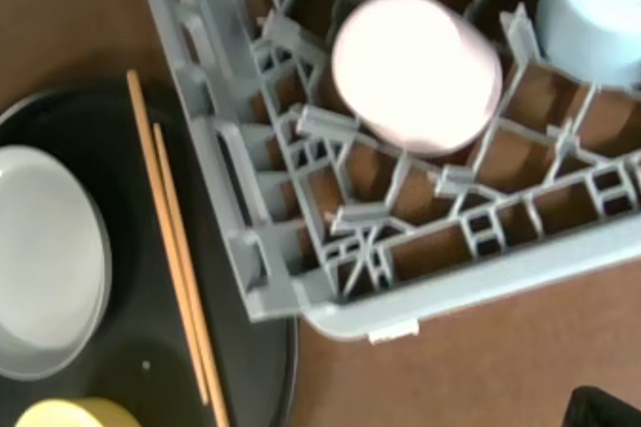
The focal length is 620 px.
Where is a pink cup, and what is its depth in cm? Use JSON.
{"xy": [414, 67], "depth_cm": 27.2}
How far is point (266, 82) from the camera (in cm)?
40.2
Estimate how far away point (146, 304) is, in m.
0.47
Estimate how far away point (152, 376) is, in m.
0.46
